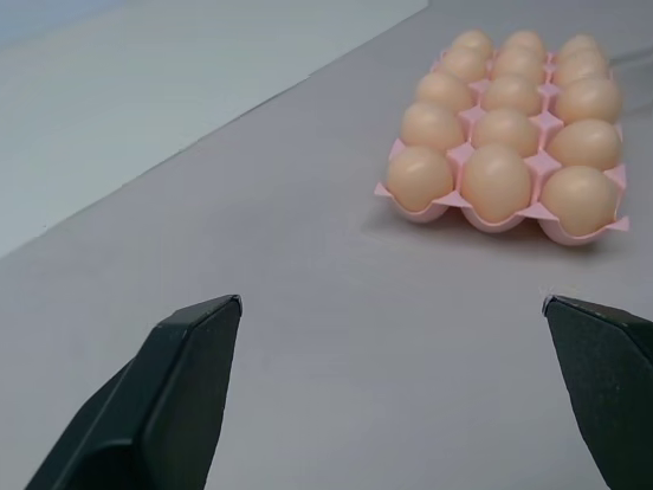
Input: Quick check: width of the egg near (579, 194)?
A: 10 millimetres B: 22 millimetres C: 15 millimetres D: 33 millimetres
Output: D
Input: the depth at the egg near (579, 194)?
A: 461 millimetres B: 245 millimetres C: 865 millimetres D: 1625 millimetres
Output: B
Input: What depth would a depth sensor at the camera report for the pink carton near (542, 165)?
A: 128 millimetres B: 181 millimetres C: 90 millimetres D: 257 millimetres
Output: D
